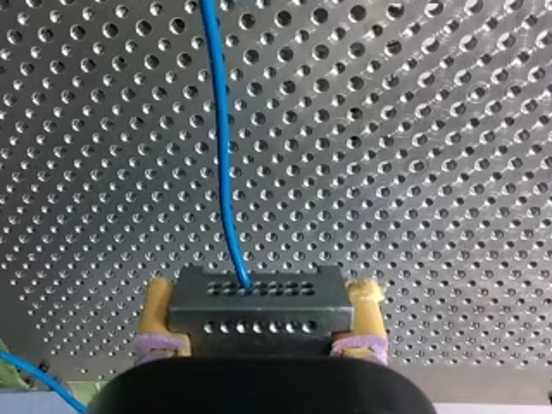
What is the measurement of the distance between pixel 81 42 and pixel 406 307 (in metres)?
0.310

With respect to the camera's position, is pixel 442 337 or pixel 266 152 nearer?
pixel 266 152

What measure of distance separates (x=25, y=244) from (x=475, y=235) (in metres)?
0.347

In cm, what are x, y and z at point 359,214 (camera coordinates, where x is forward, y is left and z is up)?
(37.0, -5.9, -0.6)

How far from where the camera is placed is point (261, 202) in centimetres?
36.9

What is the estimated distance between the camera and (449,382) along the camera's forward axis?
48.7 centimetres

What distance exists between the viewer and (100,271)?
42.2 cm

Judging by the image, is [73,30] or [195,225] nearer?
[73,30]

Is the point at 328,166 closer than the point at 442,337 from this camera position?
Yes

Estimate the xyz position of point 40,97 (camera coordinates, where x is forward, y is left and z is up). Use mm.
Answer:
(335, 153, 71)

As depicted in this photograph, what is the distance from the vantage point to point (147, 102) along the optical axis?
0.329 m

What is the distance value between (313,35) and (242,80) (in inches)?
1.95

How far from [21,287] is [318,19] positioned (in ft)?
1.106

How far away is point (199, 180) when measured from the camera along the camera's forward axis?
0.363 metres

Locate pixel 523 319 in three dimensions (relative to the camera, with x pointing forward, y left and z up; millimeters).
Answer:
(426, -199, -91)

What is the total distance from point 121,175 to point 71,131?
1.74 inches

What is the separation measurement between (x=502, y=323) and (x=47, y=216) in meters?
0.375

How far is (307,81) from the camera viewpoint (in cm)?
31.3

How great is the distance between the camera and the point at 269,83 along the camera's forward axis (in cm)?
31.5

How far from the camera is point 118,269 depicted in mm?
419

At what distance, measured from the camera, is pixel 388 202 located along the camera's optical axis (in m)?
0.363
